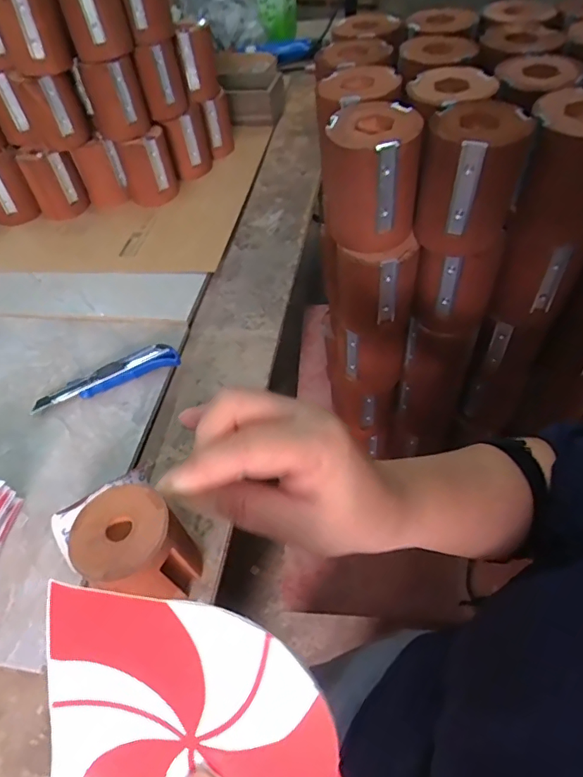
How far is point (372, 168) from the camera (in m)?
0.405
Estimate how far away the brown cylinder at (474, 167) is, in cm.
42.8
